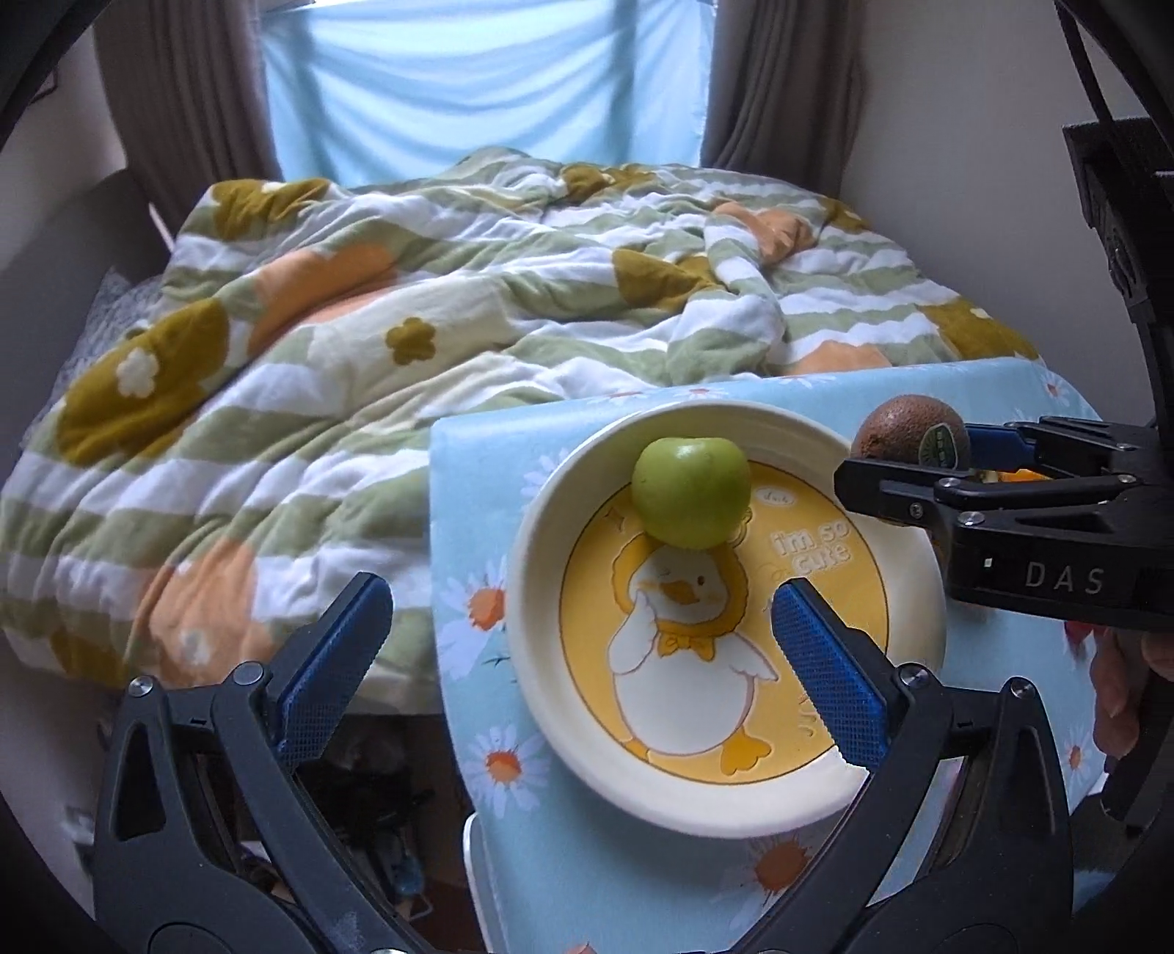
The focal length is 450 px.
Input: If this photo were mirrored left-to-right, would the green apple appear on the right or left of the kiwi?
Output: Right
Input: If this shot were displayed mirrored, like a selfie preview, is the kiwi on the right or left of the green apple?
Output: Left
